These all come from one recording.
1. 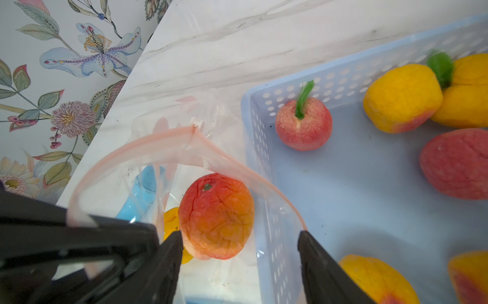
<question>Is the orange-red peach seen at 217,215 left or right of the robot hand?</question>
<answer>left</answer>
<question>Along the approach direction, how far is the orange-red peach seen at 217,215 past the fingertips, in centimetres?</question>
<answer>about 2.7 centimeters</answer>
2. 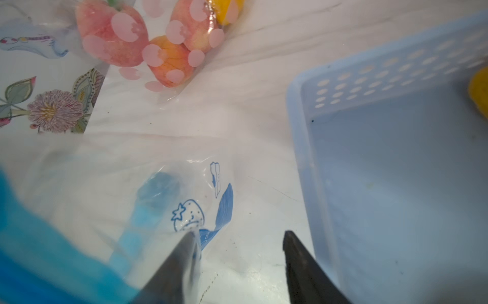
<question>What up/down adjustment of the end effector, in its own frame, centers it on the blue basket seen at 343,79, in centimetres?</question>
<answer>up by 7.2 centimeters</answer>
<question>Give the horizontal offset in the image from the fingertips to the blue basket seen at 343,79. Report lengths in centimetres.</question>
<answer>right by 7.8 centimeters</answer>
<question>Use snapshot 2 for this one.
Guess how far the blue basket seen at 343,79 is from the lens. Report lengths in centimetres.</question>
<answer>about 12.8 centimeters</answer>
